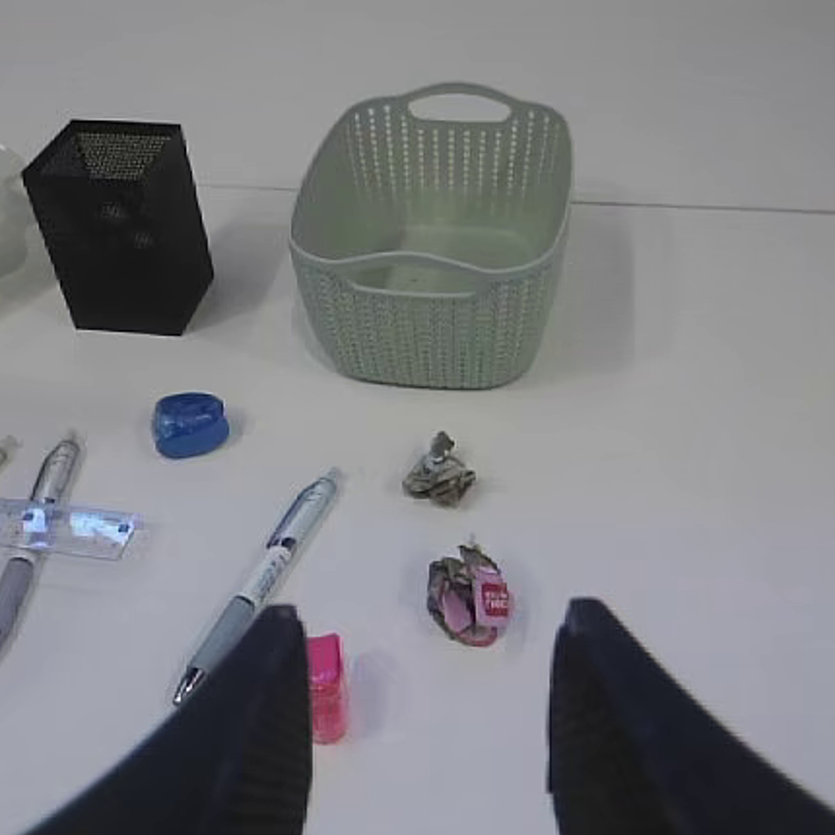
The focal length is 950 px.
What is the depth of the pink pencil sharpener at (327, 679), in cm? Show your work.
Physical span ≈ 4.4 cm
Edges: (324, 636), (332, 742)
Span in pixels = √((332 − 324)² + (742 − 636)²) = 106 px
Distance = focal length × physical span ÷ span in pixels = 950 × 4.4 ÷ 106 = 39.4 cm
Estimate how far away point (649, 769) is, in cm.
8.0
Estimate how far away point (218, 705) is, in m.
0.09
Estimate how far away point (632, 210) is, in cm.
70.4
